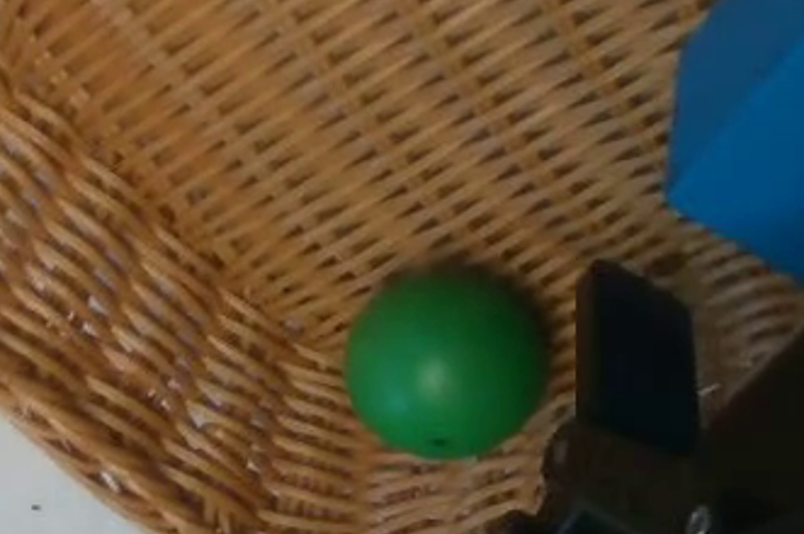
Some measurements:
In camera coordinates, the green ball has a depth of 0.312 m.
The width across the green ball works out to 0.045 m.
